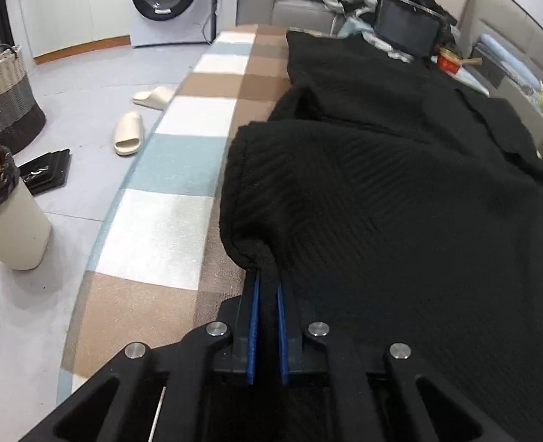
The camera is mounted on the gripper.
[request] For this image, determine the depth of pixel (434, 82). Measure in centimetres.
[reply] 40.3 centimetres.
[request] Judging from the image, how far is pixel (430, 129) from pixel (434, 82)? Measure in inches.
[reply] It comes to 9.3 inches.
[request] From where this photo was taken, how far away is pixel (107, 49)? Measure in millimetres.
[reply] 1635 millimetres.
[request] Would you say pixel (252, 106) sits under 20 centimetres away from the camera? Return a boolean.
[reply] False
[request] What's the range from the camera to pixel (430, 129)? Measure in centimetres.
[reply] 27.9 centimetres from the camera.
